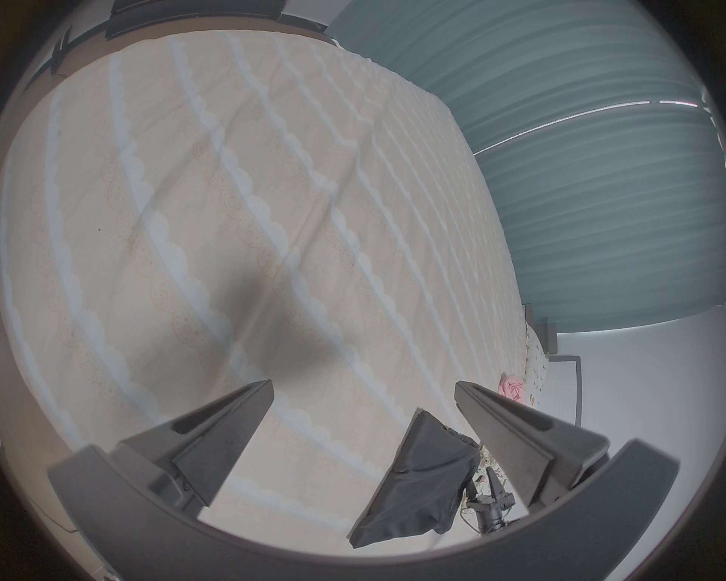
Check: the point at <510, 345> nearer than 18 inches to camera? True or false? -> false
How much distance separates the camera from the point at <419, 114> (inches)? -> 16.9 inches
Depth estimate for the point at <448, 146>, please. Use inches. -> 20.8 inches
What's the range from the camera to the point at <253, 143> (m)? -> 0.142 meters
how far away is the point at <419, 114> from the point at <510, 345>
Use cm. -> 93.3 centimeters
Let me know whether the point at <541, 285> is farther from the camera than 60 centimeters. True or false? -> true
